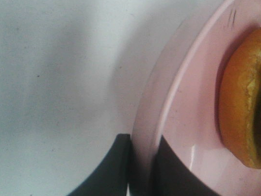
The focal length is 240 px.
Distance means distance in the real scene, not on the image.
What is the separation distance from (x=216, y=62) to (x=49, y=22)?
0.103 metres

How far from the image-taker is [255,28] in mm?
149

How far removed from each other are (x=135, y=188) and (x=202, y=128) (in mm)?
74

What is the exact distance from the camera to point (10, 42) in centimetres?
13.2

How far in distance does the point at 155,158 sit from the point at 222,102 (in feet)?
0.261

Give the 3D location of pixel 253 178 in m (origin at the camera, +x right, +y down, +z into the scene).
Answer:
(0.088, 0.058, 0.174)

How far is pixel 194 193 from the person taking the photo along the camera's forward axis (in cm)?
6.9

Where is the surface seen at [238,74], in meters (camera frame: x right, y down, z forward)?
(0.064, -0.014, 0.142)

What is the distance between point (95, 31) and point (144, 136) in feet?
0.306

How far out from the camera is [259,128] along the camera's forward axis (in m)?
0.142

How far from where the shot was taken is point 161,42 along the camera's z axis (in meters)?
0.197

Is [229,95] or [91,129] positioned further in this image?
[91,129]

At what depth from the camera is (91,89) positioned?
0.166m

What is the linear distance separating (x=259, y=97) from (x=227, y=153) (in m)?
0.048

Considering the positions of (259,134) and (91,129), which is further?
(91,129)

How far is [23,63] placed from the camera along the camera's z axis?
0.451 ft

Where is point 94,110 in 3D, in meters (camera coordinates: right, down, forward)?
(-0.025, 0.009, 0.170)

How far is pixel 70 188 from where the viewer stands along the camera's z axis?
0.169 metres

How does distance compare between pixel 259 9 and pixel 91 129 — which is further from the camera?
pixel 91 129

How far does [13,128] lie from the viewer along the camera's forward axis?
0.460 feet
